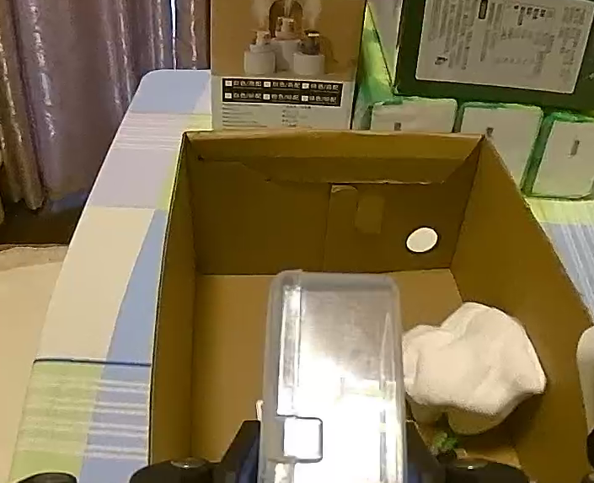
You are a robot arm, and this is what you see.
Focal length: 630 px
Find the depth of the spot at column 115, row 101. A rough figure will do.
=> 165 cm
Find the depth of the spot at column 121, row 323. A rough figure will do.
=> 46 cm
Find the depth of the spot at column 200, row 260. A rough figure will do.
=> 48 cm
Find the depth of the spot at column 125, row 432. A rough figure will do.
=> 38 cm
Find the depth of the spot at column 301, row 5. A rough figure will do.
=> 52 cm
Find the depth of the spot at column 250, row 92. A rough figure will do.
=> 57 cm
